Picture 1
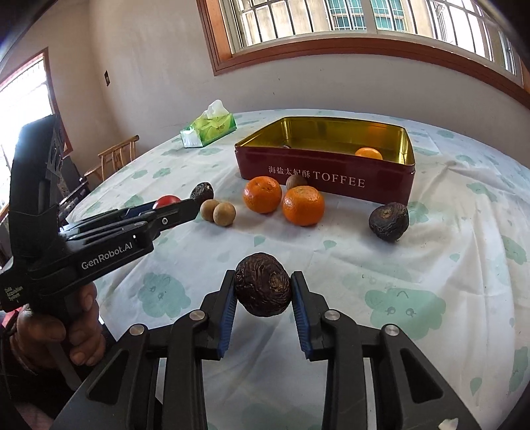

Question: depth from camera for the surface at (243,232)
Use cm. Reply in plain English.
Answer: 20.6 centimetres.

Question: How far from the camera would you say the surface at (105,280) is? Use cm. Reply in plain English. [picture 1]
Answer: Its depth is about 18.7 centimetres.

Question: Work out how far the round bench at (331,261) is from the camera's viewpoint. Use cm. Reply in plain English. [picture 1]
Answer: Approximately 15.9 centimetres.

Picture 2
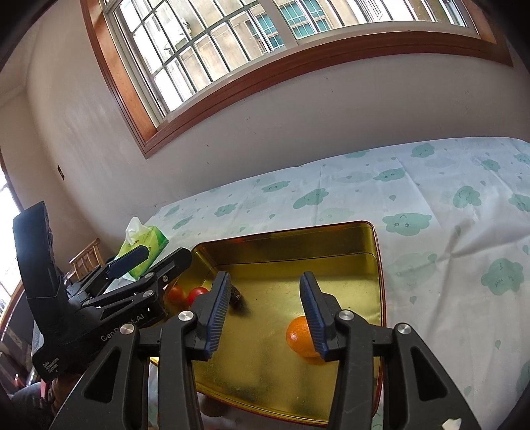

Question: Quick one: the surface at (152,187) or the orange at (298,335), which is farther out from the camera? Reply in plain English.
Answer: Probably the surface at (152,187).

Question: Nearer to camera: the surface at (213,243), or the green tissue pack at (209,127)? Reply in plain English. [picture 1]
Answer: Looks like the surface at (213,243).

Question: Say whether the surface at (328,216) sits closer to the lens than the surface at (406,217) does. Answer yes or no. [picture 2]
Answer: No.

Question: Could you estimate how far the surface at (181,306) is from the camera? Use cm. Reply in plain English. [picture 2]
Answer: That's 23.7 centimetres.

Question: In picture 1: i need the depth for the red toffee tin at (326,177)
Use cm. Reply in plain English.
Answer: It's about 22.1 centimetres away.

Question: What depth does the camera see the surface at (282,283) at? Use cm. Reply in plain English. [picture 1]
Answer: Roughly 10.6 centimetres from the viewpoint.

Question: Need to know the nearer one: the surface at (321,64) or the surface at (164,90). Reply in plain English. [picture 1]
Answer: The surface at (321,64) is closest.

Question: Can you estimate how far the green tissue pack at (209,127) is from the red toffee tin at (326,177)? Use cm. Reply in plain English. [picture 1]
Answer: Roughly 37.8 centimetres in a straight line.

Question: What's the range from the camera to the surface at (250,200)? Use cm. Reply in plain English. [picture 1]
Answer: Close to 21.1 centimetres.

